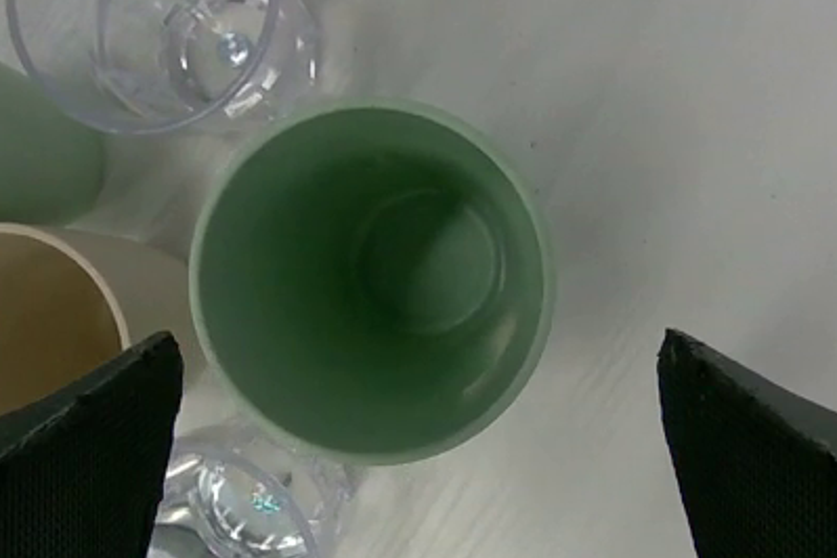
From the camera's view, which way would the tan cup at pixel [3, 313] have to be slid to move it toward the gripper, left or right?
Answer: right
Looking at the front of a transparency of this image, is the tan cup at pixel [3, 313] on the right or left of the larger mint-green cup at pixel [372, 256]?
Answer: left
